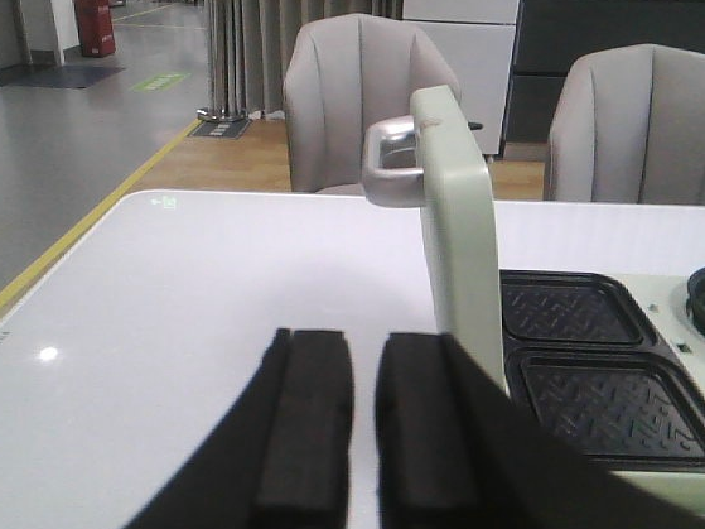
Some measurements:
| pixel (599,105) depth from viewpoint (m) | 1.298 |
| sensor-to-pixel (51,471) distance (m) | 0.450 |
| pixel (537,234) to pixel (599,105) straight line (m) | 0.641 |
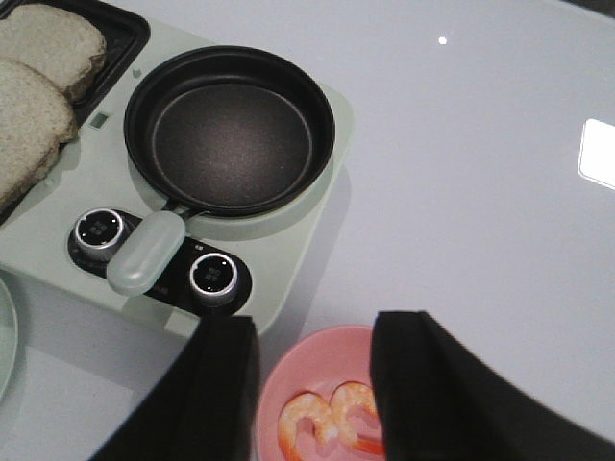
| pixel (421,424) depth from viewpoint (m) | 0.078 |
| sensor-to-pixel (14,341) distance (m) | 0.338 |
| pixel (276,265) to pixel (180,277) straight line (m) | 0.068 |
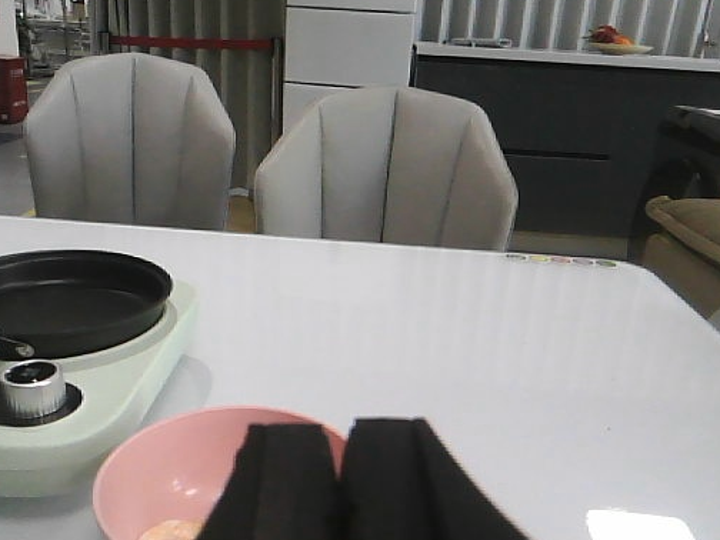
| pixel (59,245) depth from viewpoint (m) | 0.819 |
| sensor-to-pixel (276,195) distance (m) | 1.285 |
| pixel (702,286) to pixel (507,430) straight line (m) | 1.114 |
